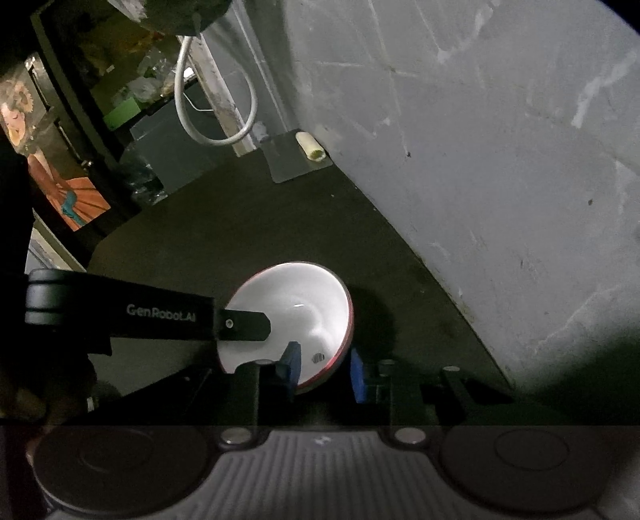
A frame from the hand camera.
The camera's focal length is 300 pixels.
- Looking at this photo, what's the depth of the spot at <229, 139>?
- 22.7 inches
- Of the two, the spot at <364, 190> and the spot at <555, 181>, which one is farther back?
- The spot at <364, 190>
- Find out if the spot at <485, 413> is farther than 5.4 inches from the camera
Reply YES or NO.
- NO
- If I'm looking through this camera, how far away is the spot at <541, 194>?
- 2.7 inches
